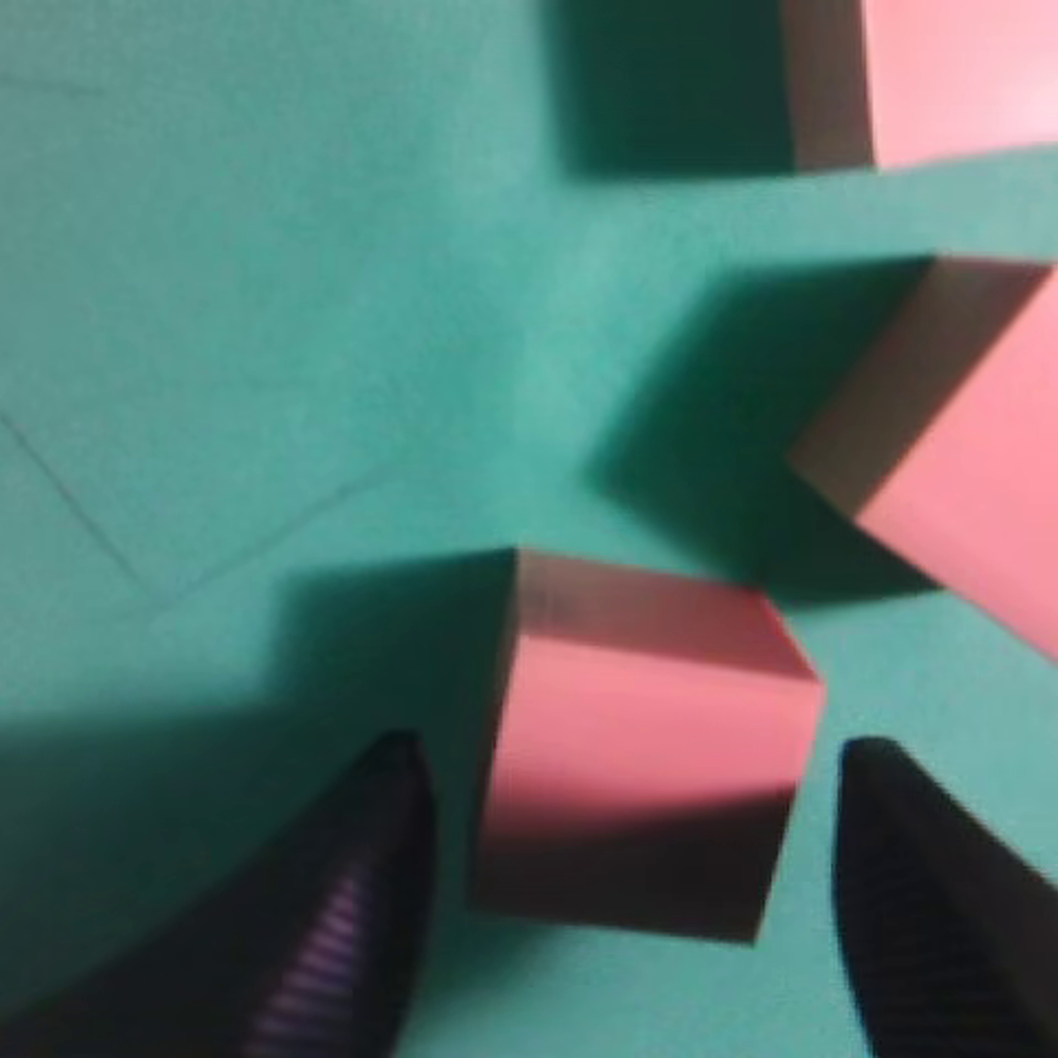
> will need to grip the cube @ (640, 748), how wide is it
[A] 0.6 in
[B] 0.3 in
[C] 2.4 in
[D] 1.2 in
[D]
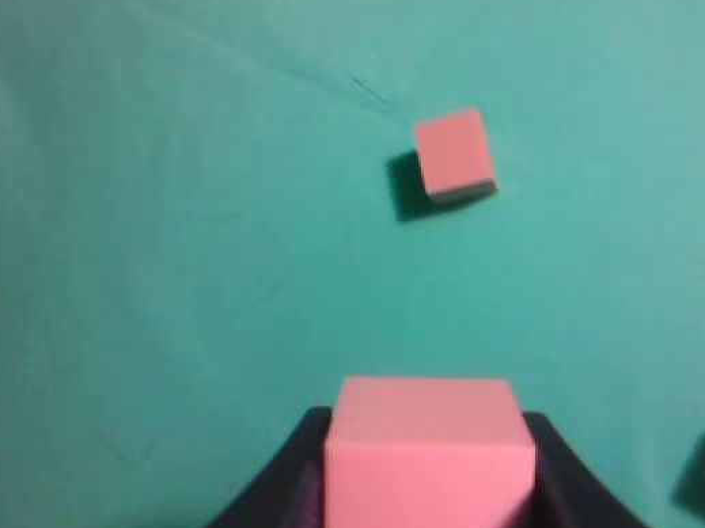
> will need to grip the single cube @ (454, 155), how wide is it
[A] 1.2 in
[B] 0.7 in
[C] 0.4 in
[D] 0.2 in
[A]
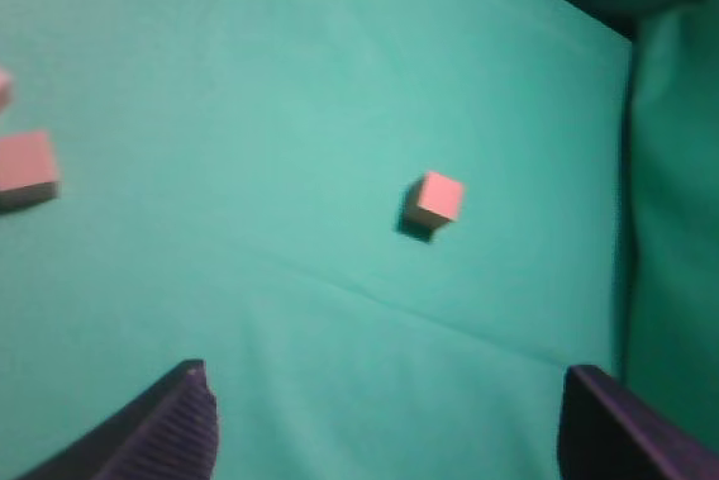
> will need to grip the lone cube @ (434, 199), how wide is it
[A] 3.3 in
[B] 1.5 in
[B]
